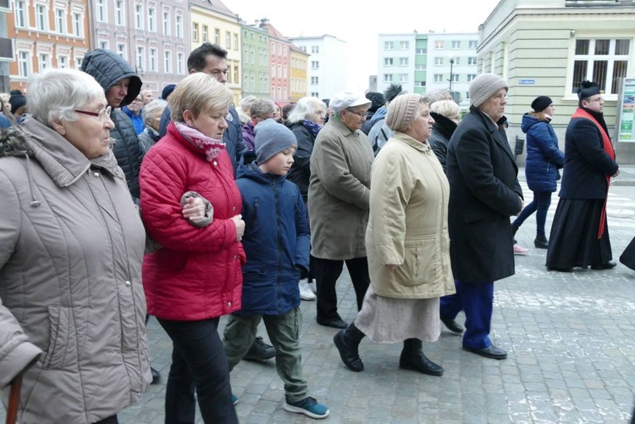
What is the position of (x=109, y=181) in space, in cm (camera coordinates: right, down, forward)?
(-80, -12, 236)

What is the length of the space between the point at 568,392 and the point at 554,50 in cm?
1961

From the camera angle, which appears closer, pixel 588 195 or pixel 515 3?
pixel 588 195

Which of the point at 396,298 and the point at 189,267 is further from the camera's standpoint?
the point at 396,298

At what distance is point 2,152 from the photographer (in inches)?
81.7

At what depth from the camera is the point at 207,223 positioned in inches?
106

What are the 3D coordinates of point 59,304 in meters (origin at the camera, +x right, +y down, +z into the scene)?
(-0.89, 0.32, 2.12)

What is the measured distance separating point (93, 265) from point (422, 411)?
7.71 ft

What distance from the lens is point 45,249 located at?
6.81 ft

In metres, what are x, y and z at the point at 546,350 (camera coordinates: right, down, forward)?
(1.78, 1.07, 4.77)

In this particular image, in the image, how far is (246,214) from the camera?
339 centimetres

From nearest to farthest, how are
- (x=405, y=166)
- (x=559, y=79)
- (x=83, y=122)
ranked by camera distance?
1. (x=83, y=122)
2. (x=405, y=166)
3. (x=559, y=79)

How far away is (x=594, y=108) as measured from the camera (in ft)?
22.5

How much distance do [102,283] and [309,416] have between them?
6.12 ft

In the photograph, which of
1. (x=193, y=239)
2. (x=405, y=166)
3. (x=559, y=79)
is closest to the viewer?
(x=193, y=239)

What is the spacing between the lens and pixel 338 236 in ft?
16.5

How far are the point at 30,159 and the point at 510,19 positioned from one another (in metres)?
23.6

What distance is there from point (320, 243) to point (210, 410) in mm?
2403

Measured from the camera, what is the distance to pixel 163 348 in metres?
4.73

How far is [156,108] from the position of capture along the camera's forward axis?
5320 mm

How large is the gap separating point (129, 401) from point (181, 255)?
71 cm

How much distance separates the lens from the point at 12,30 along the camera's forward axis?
3797 centimetres

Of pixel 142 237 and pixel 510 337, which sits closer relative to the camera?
pixel 142 237
